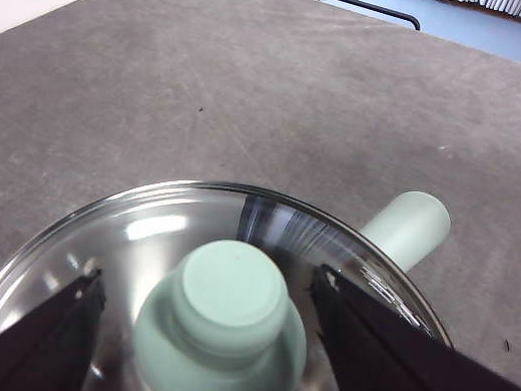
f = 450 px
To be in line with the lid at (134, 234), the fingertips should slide 3.2 cm left.
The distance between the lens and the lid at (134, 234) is 18.8 cm.
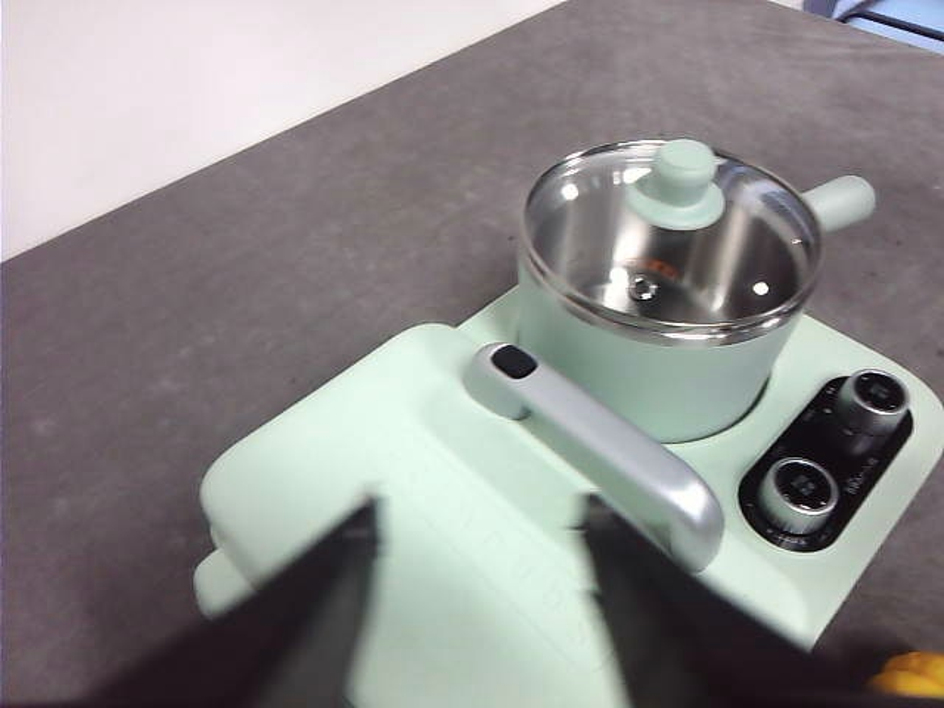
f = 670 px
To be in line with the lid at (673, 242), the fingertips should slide 9.8 cm right.
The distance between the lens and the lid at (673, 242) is 35.0 cm.
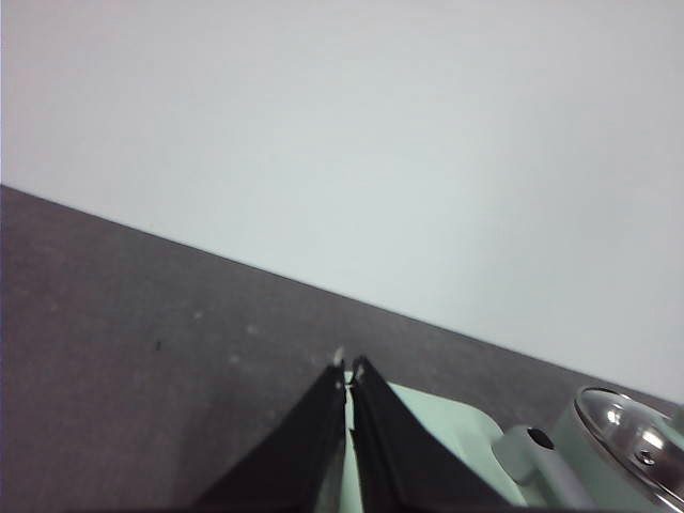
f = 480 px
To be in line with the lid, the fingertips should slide 24.0 cm right.
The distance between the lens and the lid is 40.5 cm.
